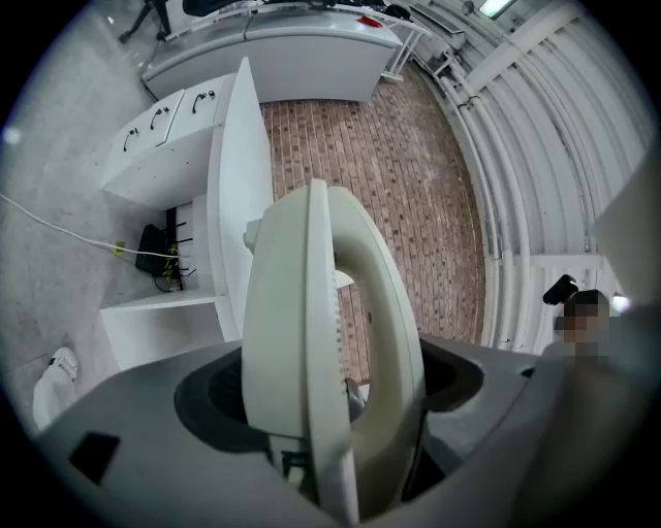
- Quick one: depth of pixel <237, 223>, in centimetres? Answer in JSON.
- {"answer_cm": 33.9}
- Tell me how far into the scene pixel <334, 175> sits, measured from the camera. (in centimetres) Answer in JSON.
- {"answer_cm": 90.6}
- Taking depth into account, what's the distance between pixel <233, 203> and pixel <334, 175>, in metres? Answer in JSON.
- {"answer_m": 0.745}
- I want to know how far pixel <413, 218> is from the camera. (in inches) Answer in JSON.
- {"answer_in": 39.3}
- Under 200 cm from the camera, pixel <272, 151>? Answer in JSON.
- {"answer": true}
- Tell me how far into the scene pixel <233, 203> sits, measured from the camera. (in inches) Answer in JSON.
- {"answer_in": 12.8}
